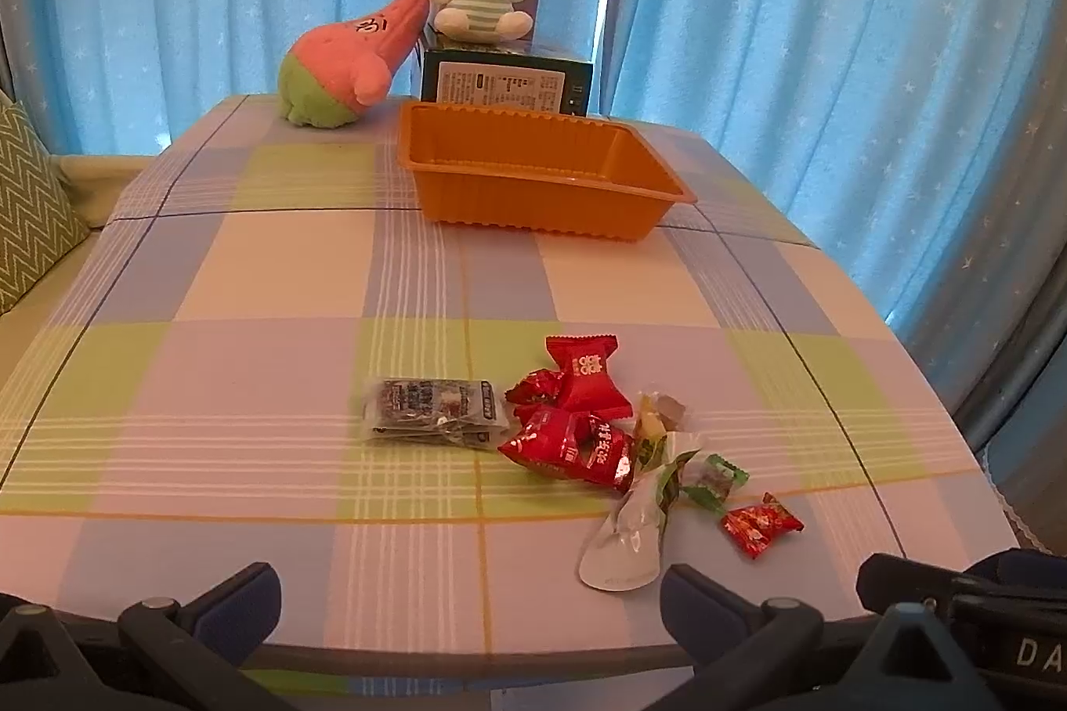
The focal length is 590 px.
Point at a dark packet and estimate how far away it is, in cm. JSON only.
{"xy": [435, 412], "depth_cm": 33.6}
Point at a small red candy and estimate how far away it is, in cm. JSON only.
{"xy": [760, 522], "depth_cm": 30.9}
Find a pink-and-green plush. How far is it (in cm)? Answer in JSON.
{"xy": [346, 64], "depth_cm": 61.9}
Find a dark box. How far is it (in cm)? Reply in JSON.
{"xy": [505, 81], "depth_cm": 61.2}
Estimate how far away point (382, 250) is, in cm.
49.0
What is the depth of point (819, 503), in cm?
34.3
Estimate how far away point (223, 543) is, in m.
0.285
